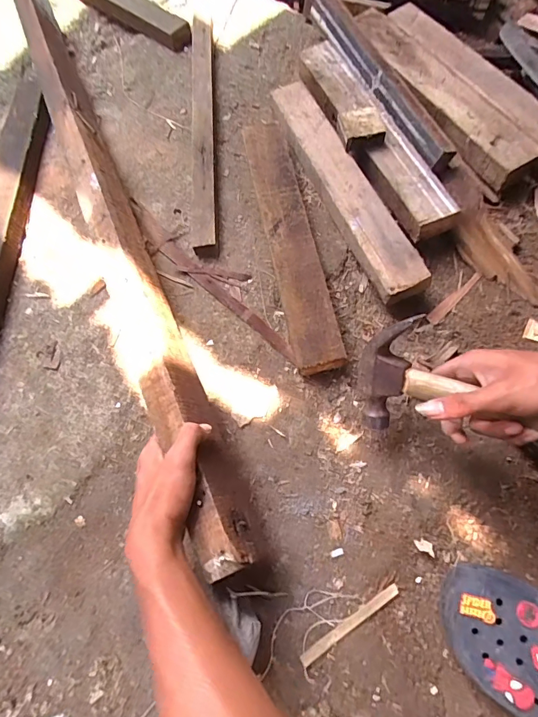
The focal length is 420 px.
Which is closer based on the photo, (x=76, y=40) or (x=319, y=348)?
(x=319, y=348)

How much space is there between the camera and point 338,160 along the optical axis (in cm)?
59.4

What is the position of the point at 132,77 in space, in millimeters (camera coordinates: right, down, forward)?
(-242, -497, 743)

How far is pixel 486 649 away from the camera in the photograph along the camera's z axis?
1.303ft

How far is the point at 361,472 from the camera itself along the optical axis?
0.485m

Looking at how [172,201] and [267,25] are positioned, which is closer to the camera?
[172,201]

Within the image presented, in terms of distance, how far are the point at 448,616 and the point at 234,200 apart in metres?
0.584

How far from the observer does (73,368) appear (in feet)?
1.785

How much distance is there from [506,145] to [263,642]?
0.692 meters

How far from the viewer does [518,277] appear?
564mm

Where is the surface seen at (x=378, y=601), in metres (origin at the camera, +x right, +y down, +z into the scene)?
(0.115, 0.255, 0.441)

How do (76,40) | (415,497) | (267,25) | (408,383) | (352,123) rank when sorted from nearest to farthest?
(408,383) < (415,497) < (352,123) < (267,25) < (76,40)

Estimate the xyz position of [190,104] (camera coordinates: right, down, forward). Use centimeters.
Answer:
(-12.9, -42.1, 69.5)

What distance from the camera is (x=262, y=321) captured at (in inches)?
21.90

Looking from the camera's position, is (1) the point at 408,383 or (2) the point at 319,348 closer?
(1) the point at 408,383

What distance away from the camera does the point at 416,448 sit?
0.487 m

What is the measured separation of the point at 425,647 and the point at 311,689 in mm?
126

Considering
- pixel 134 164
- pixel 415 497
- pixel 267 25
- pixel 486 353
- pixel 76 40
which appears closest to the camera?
pixel 486 353

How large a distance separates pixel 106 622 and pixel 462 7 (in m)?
1.068

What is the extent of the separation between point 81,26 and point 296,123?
23.37 inches

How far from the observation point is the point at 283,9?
808 millimetres

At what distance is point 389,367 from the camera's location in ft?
1.371

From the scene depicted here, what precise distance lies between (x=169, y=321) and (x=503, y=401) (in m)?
0.354
